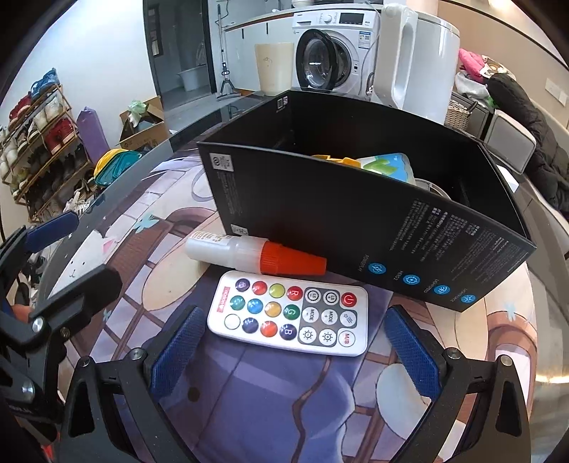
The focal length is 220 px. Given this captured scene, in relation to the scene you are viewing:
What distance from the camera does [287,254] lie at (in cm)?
11.8

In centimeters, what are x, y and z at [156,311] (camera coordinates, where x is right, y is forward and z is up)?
(-8.8, 11.4, -4.1)

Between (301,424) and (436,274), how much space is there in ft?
0.34

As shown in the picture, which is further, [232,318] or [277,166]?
[232,318]

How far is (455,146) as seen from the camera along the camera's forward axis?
0.13m

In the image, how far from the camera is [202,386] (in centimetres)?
9.0

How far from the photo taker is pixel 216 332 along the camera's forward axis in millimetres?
103

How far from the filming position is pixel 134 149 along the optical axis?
3.202 feet

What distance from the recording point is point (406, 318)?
0.304 ft

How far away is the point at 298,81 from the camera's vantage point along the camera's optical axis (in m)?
1.12

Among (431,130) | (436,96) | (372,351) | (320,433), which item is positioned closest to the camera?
(320,433)

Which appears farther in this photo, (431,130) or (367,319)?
(431,130)

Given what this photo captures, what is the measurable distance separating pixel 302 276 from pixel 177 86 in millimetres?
4463

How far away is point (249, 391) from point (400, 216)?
4.25 inches

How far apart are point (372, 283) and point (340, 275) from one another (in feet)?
0.07

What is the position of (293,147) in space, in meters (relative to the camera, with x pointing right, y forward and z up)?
(-0.002, 0.193, 0.094)

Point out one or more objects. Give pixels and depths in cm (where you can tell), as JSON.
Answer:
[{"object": "black box", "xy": [355, 227], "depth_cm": 9.6}, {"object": "yellow clip", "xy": [328, 157]}, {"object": "white remote", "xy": [290, 313], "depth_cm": 11.0}, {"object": "orange cap", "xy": [291, 259], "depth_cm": 11.7}, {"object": "blue-green packet", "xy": [389, 167], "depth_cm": 14.8}]

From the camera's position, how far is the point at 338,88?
1.00 m
